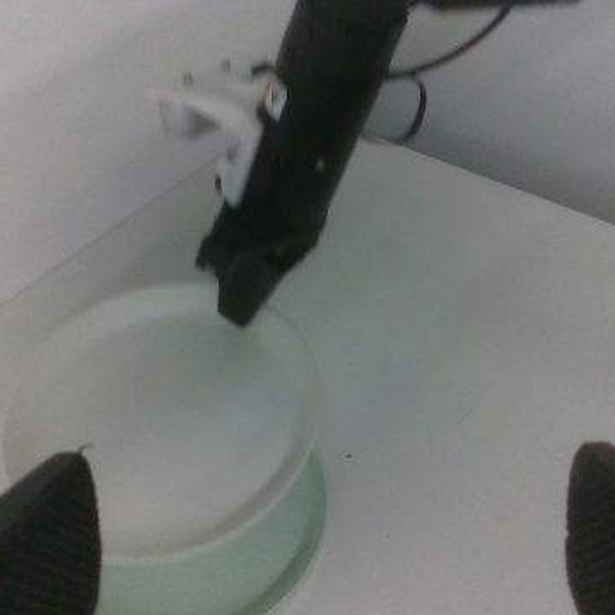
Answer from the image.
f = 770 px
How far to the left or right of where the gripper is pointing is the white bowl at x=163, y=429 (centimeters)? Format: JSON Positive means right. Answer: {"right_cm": -9.5}
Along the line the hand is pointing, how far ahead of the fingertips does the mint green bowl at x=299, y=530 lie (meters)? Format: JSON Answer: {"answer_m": 0.352}
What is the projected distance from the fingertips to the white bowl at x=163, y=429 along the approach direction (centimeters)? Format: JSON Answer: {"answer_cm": 33.3}
